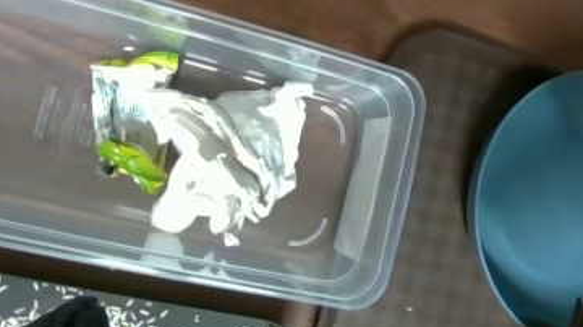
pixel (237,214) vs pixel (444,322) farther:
Pixel (444,322)
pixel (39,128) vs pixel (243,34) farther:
Pixel (39,128)
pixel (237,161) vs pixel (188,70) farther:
Pixel (188,70)
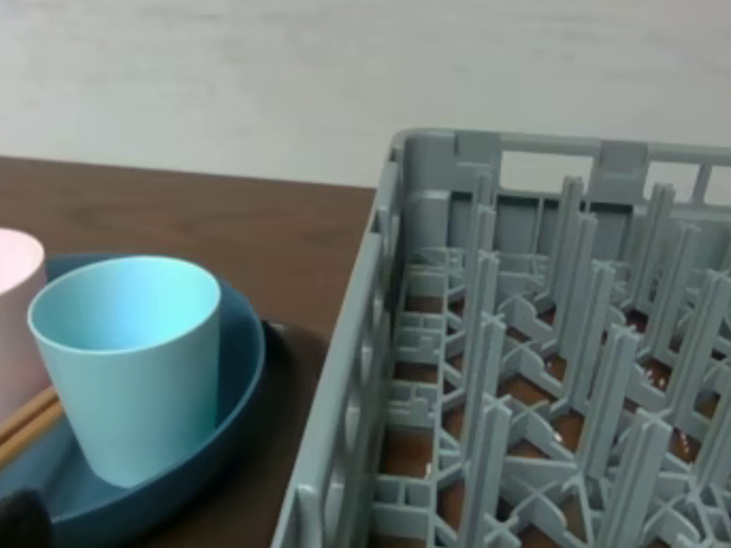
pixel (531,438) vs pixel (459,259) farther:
Pixel (459,259)
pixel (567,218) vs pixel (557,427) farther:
Pixel (567,218)
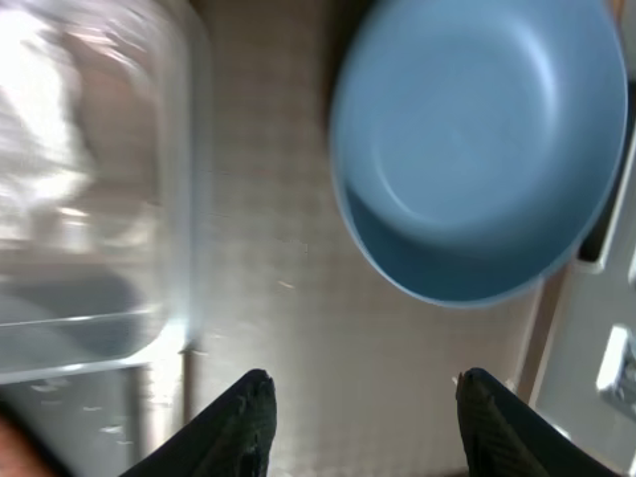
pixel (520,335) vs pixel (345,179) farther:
Pixel (520,335)
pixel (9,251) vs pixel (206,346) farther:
Pixel (206,346)
